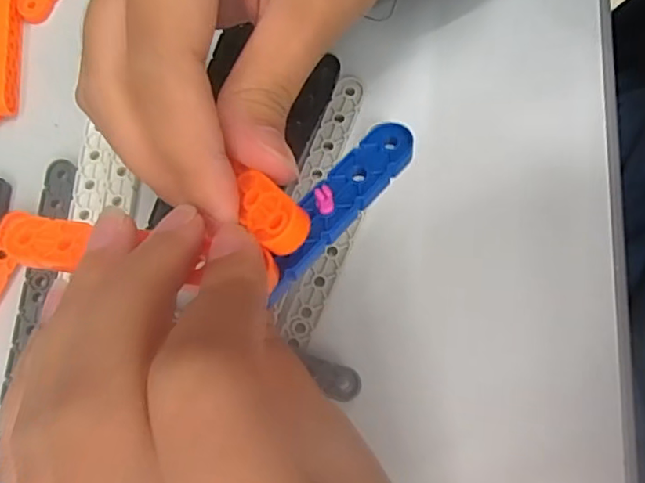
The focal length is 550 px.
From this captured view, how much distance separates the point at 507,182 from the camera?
0.737ft

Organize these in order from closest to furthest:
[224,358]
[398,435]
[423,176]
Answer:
[224,358]
[398,435]
[423,176]

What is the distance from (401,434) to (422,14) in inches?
6.75

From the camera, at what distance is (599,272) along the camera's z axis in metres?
0.219

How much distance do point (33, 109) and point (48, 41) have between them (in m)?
0.033

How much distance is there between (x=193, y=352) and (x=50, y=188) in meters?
0.165

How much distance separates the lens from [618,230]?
0.222 m

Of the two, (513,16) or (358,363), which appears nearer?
(358,363)

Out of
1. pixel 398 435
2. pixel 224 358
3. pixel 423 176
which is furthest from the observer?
pixel 423 176

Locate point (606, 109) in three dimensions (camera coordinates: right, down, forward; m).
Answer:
(0.115, -0.054, 0.230)

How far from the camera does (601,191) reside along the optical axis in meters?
0.223

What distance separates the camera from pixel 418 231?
0.734 feet

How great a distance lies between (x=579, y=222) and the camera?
0.222 metres

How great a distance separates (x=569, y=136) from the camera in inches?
8.92

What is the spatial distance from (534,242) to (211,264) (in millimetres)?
153

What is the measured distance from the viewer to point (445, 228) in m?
0.224

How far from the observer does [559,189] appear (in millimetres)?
224

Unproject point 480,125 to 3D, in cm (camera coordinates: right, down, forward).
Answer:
(6.4, -4.7, 22.8)

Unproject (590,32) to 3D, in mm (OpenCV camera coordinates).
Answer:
(111, -87, 236)

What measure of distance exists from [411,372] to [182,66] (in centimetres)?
14.5

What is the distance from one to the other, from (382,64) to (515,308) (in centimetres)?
11.2

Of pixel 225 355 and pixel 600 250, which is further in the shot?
pixel 600 250

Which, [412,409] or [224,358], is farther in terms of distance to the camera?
[412,409]
